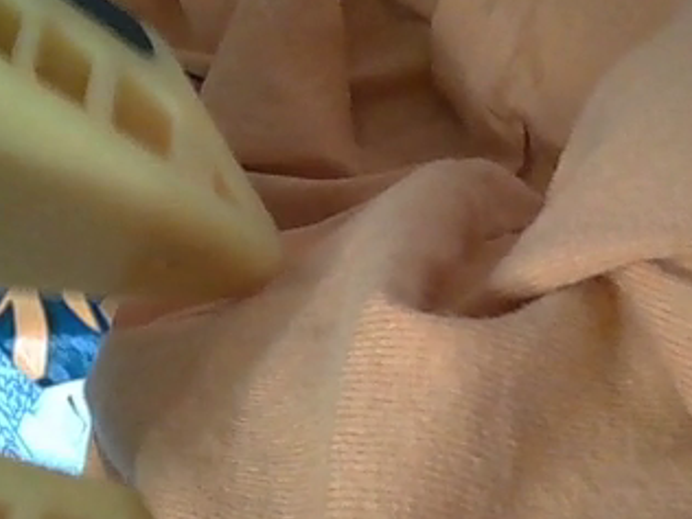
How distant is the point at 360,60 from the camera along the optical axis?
0.242 m

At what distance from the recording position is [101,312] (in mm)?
231

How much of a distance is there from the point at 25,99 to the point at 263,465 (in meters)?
0.055

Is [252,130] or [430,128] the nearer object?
[252,130]

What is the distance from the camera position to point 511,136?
218mm

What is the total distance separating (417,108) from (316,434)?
17.9 centimetres

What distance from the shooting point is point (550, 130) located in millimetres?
214

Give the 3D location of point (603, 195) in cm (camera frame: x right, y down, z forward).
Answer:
(2.5, -0.6, 8.2)

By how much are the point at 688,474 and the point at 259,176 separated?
0.150 m

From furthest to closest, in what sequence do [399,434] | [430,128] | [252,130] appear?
[430,128], [252,130], [399,434]

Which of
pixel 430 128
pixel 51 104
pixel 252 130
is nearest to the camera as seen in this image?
pixel 51 104

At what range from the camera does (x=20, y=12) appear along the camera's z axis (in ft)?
0.337

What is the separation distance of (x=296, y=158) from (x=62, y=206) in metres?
0.105

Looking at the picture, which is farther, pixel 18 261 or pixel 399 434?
pixel 18 261

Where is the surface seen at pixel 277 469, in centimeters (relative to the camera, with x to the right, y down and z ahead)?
(-0.6, 1.8, 7.3)

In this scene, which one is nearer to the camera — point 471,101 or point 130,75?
point 130,75

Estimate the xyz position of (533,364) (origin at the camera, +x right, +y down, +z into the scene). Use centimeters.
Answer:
(1.6, 0.9, 7.3)

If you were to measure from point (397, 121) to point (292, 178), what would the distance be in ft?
0.152

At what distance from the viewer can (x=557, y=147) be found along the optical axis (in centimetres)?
21.4

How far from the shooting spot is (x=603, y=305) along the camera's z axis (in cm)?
7.8

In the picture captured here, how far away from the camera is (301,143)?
21.3cm

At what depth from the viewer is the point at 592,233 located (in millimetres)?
79

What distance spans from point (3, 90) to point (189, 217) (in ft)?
0.093
